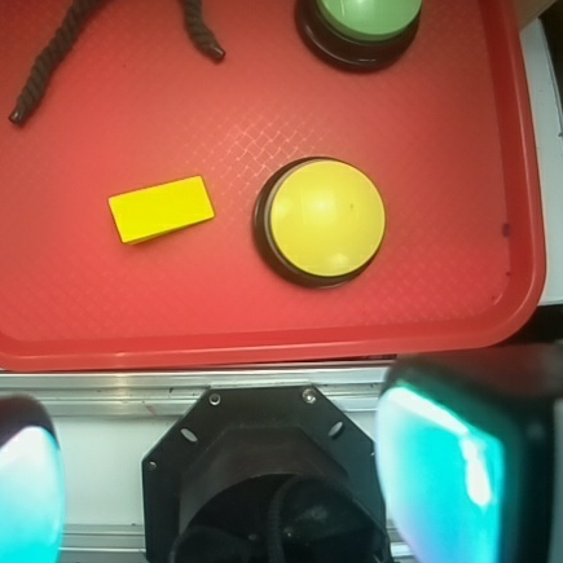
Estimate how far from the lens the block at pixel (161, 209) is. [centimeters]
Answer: approximately 27.4 cm
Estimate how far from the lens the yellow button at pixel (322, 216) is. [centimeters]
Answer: approximately 25.7 cm
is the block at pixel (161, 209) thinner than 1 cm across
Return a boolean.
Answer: false
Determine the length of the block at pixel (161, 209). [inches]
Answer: approximately 2.4 in
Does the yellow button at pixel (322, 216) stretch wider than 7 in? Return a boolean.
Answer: false
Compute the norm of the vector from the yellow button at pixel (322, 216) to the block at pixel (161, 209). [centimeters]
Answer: approximately 10.2 cm
